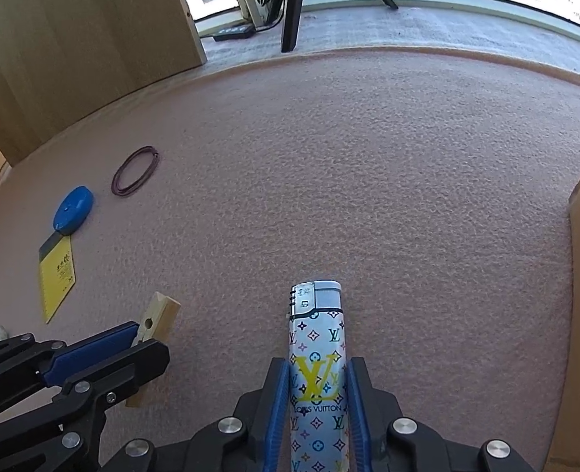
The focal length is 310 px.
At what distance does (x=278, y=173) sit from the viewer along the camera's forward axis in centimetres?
19.5

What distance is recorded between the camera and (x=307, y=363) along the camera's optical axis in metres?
0.11

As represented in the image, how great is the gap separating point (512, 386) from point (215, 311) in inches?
5.98

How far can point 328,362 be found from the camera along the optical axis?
0.11 meters

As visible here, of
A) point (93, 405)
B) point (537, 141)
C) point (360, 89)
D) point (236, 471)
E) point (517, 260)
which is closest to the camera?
point (236, 471)

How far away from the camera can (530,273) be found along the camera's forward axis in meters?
0.12

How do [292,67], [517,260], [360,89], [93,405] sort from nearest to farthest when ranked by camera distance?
[93,405] < [517,260] < [360,89] < [292,67]

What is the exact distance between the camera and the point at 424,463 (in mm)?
53

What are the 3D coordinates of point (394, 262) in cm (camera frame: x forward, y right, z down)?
(14.5, 5.1, 1.2)

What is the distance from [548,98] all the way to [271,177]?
0.837 ft

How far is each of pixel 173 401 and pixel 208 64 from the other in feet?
1.20

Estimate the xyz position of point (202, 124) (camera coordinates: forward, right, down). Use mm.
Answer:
(253, -77, -100)

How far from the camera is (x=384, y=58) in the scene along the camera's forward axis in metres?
0.25

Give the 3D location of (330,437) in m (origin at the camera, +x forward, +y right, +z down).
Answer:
(0.097, 0.014, 0.075)

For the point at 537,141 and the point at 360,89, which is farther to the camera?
the point at 360,89

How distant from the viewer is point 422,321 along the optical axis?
126mm

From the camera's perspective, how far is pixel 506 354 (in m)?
0.11

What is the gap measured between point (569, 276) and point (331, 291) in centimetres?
13.2

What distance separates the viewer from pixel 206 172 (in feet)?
0.71

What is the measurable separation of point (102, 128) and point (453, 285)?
0.42 m

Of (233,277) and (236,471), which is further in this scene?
(233,277)

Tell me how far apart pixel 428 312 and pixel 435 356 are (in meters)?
0.02

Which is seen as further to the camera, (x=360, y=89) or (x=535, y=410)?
(x=360, y=89)
